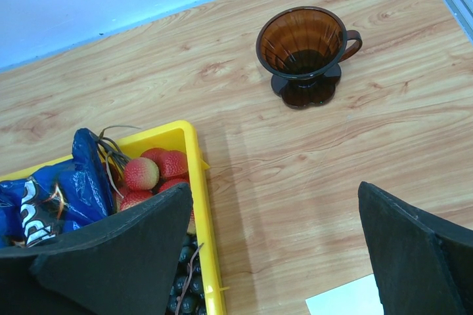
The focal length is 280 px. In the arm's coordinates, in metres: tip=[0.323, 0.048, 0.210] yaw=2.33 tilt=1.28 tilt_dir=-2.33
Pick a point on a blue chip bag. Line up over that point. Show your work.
Blue chip bag: pixel (54, 201)
Where the gripper would land: (302, 235)
Offset right in the image ≈ -0.260 m
Offset up in the image ≈ 0.031 m
Image right, in the arm's axes = (cos(yaw), sin(yaw)) = (cos(2.33), sin(2.33)) = (-0.688, 0.725)
Image up, in the arm's axes = (-sin(yaw), cos(yaw)) = (-0.725, -0.688)
Move = offset right × image right + offset up × image up = -0.260 × (-0.688, 0.725) + 0.031 × (-0.725, -0.688) = (0.156, -0.210) m
Target = tip + move = (0.323, 0.048) + (0.156, -0.210) = (0.479, -0.162) m
Length of the move = √(0.156² + (-0.210)²) = 0.262 m
Lined up already (within 0.02 m)? 0.262 ≥ 0.02, so no
